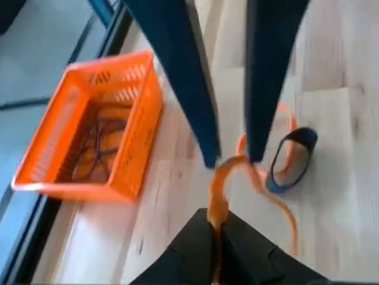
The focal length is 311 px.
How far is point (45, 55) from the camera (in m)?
2.411
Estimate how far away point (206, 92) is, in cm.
9.0
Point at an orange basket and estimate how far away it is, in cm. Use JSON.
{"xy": [94, 129], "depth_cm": 35.5}
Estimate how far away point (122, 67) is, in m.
0.322
